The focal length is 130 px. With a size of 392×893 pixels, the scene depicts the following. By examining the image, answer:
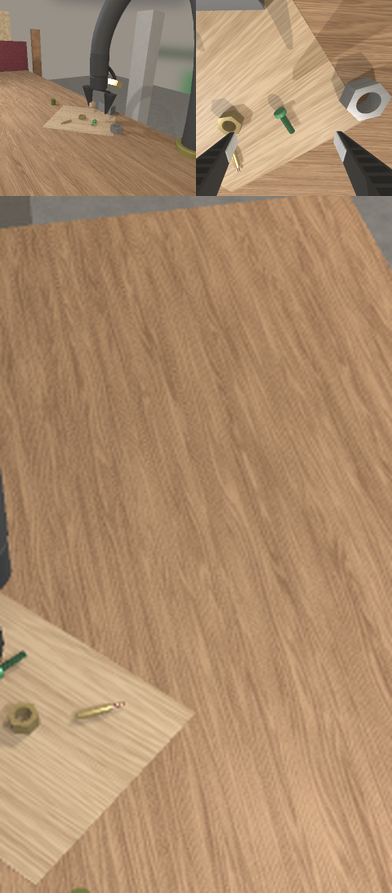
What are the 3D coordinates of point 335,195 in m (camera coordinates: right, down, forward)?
(0.075, 0.181, 0.242)

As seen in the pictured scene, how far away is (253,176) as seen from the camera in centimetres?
20.5

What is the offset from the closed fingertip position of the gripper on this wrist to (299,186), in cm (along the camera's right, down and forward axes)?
(1.7, 12.3, 12.1)

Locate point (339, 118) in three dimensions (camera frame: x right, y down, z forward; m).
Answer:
(0.057, 0.026, 0.167)

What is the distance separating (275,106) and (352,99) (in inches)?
3.30

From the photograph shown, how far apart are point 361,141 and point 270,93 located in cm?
14.4

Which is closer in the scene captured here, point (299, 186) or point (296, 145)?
point (296, 145)

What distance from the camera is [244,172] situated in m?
0.20

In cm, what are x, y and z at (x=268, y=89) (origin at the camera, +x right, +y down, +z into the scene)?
(-3.0, -1.0, 14.2)

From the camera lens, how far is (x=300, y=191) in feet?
0.76

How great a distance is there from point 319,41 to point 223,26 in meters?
0.09

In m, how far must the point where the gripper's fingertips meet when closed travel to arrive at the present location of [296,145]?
0.09

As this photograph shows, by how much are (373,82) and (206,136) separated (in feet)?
0.69

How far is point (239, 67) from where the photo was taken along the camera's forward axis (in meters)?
0.13

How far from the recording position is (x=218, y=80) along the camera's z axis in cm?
13.4

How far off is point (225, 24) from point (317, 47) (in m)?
0.09

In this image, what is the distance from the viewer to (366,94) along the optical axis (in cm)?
15.5

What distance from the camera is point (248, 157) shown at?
186 mm

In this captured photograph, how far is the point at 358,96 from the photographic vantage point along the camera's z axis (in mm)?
131

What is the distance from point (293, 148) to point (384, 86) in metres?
0.14

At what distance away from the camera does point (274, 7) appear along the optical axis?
0.363 feet
